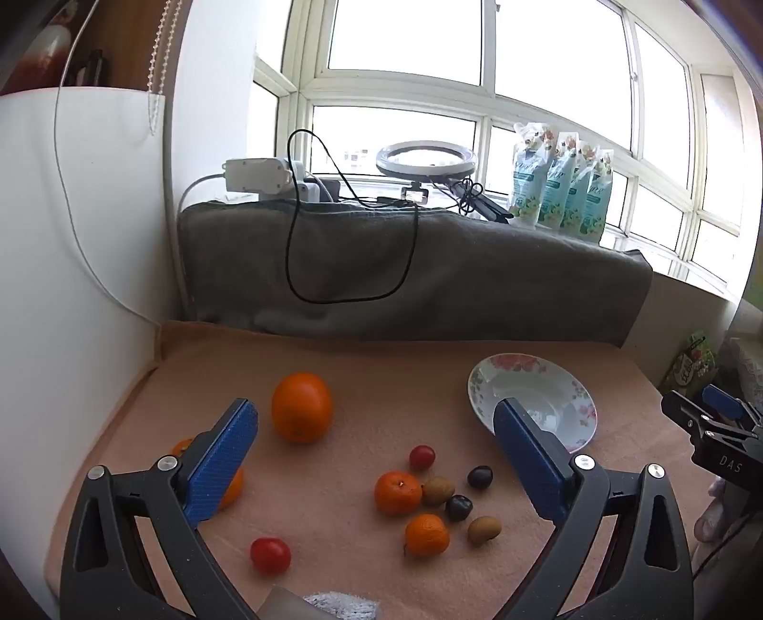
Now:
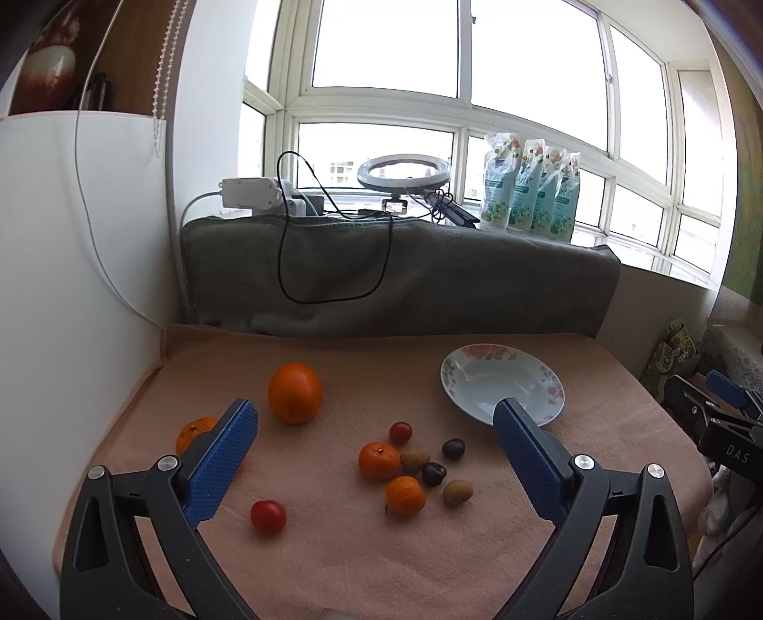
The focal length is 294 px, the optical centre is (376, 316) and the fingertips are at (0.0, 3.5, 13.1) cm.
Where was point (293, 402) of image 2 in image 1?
[300, 419]
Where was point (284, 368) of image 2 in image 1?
[291, 378]
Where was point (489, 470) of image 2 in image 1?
[517, 502]
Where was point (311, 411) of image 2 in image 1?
[320, 430]
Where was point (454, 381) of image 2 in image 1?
[482, 396]
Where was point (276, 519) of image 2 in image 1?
[279, 559]
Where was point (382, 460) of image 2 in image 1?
[403, 495]
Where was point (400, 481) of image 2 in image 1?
[421, 517]
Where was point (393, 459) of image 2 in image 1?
[414, 492]
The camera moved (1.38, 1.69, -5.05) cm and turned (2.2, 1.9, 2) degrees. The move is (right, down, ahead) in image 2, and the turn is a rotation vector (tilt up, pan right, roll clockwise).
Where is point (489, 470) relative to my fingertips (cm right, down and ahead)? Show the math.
In image 1: (517, 502)
Lens distortion: too large to triangulate
Depth ≈ 26.3 cm
Right of the camera ≈ 11.9 cm
Down from the camera ≈ 16.3 cm
Offset = (right, down, depth) − fingertips = (11.9, 16.3, 26.3) − (0.0, 3.5, 13.1) = (11.9, 12.8, 13.2) cm
Between the fingers? no
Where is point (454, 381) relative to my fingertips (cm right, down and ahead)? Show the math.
In image 1: (482, 396)
Lens distortion: too large to triangulate
Depth ≈ 37.4 cm
Right of the camera ≈ 10.3 cm
Down from the camera ≈ 8.6 cm
Offset = (right, down, depth) − fingertips = (10.3, 8.6, 37.4) − (0.0, 3.5, 13.1) = (10.3, 5.1, 24.3) cm
Between the fingers? no
